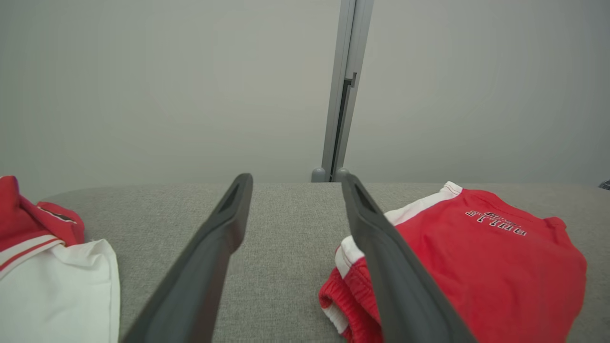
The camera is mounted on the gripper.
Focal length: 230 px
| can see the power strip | no |
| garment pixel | (477, 267) |
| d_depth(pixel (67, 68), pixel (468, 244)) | 260 millimeters |
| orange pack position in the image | no orange pack visible |
